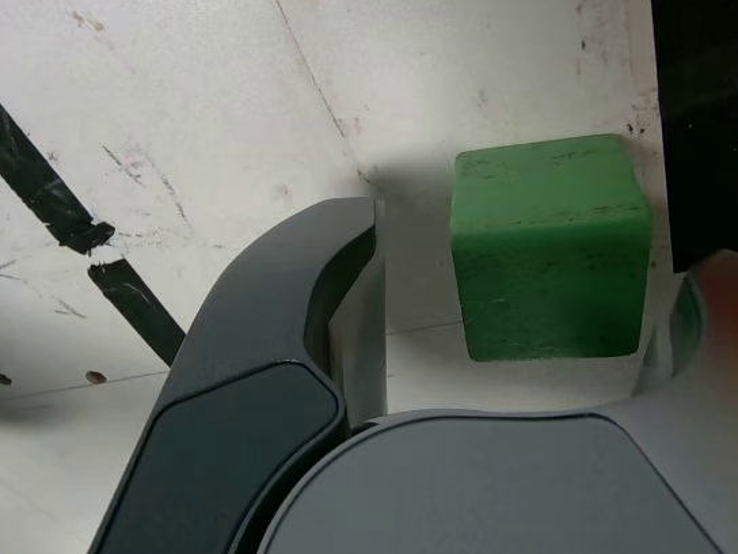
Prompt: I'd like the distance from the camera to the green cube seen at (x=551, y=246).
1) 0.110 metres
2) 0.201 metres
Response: 1

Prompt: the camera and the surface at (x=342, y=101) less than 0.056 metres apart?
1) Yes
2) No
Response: 2

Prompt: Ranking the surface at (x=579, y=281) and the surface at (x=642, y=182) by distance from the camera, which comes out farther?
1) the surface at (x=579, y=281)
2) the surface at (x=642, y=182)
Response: 2

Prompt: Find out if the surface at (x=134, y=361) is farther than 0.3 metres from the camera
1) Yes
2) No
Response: 2

